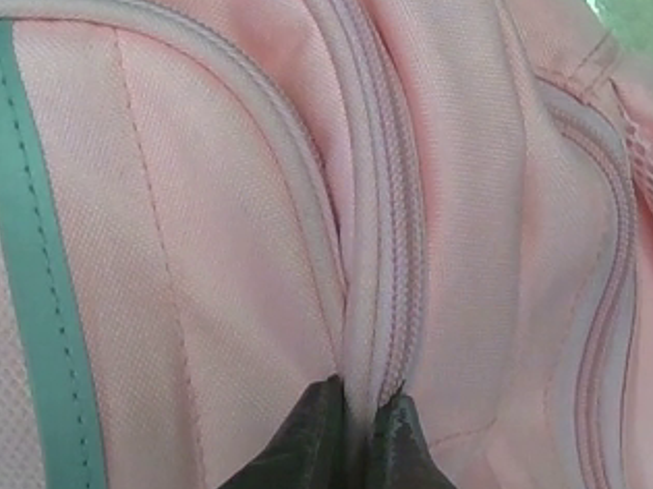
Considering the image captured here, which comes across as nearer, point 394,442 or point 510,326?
point 394,442

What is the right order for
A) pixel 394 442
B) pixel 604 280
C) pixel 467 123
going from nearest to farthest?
pixel 394 442
pixel 467 123
pixel 604 280

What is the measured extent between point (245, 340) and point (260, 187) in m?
0.031

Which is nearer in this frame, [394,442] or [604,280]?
[394,442]

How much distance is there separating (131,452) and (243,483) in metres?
0.078

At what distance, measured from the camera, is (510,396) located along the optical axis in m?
0.169

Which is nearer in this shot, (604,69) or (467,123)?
(467,123)

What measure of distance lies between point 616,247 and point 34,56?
12.7 centimetres

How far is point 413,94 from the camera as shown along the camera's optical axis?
0.154 m

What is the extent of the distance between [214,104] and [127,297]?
43 millimetres

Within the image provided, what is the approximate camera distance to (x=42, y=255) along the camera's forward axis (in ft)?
0.548

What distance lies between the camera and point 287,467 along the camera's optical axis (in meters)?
0.102

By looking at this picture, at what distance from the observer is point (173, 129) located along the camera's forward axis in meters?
0.167

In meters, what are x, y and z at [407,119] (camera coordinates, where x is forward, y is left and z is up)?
(0.154, -0.016, 0.024)

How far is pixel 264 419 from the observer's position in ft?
0.529

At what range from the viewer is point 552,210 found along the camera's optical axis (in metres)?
0.161

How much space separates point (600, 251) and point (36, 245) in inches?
4.59

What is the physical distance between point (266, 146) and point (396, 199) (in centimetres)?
3.0

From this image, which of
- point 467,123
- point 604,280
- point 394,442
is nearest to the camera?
point 394,442

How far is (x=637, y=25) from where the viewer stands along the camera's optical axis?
246mm

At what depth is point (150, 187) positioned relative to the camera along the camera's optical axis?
0.554ft

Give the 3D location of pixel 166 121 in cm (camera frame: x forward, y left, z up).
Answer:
(16.7, 3.2, 2.5)

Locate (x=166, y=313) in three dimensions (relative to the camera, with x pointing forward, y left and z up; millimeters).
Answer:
(170, 32, -14)
